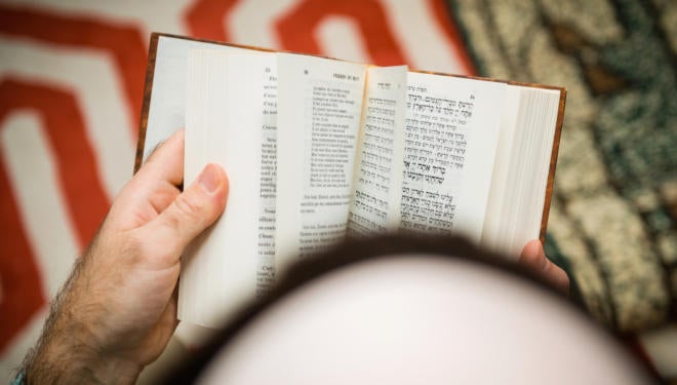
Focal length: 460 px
(1) Is the open book out past 30 cm from the camera? Reply YES or NO.
Solution: NO
(2) Estimate the camera's range to the spot at x=394, y=177.
Solution: 22.3 cm
(3) Tell me the distance from the camera to the spot at x=326, y=101.
Solution: 23.2 cm
(4) Distance of the spot at x=226, y=123 from the lens?
Solution: 23.4 cm
(5) What distance separates the spot at x=427, y=119 from the camera?
Solution: 23.2 cm
(6) Between the open book seen at x=344, y=157 and the spot at x=326, y=101, what's the distance?
Solution: 3.1 cm
(7) Give the 3D distance separating the spot at x=226, y=123 and the spot at x=394, y=177.
Solution: 9.0 cm
